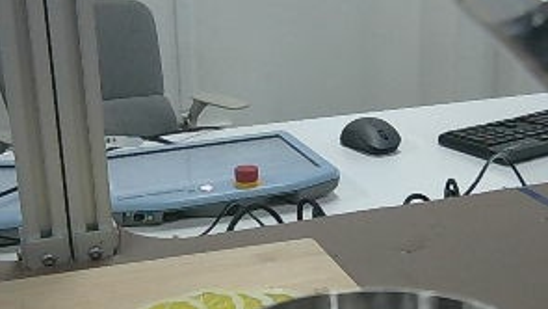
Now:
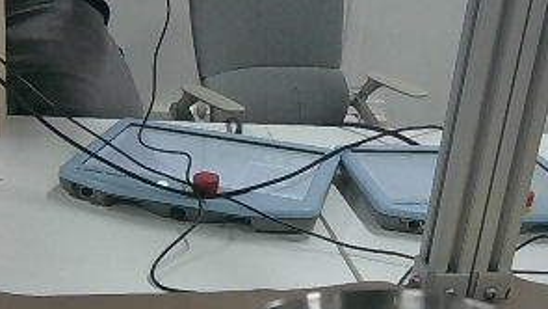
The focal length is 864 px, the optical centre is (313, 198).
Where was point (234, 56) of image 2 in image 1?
hidden
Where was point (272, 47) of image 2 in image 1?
hidden
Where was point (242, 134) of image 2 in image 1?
out of view
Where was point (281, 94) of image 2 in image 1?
hidden
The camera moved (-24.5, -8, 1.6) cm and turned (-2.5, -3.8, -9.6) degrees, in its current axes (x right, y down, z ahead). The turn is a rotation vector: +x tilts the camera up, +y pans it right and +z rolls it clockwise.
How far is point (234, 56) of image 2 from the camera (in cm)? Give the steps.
Match in image 1: hidden, so can't triangulate
Estimated depth ≈ 203.1 cm
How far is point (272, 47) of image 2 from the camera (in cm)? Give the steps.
Match in image 1: hidden, so can't triangulate
Estimated depth ≈ 208.6 cm
